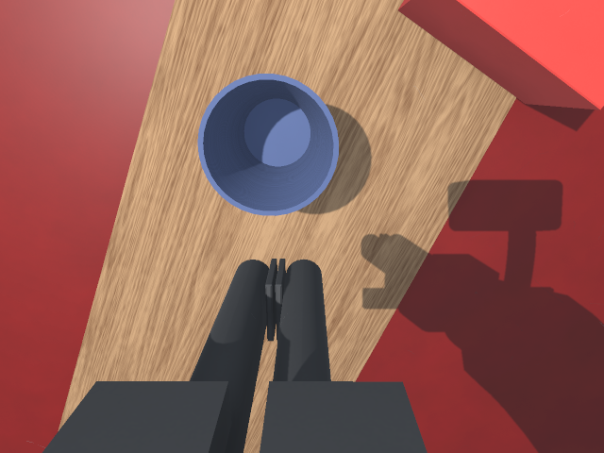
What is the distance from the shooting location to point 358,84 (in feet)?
0.931

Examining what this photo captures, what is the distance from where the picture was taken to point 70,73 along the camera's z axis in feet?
0.936

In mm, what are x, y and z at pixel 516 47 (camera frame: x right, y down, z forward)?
(111, -92, 205)

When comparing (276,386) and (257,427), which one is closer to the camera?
(276,386)

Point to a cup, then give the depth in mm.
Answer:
(268,144), 295 mm

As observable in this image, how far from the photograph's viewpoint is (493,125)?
0.961 feet

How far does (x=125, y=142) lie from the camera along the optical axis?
0.989ft

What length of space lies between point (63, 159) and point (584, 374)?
0.490 m

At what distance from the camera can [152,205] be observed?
315 mm

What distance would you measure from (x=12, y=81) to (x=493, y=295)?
41.3 cm

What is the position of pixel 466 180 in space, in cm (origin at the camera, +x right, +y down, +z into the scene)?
(12.7, -3.5, 30.7)

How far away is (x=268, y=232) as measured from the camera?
0.322m

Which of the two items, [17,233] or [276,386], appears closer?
[276,386]

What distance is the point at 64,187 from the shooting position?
1.029 feet

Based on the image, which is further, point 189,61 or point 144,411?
point 189,61

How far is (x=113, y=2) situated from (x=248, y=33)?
9.3 centimetres

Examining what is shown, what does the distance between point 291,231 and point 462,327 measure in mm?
178

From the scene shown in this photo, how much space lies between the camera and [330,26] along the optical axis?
10.69 inches
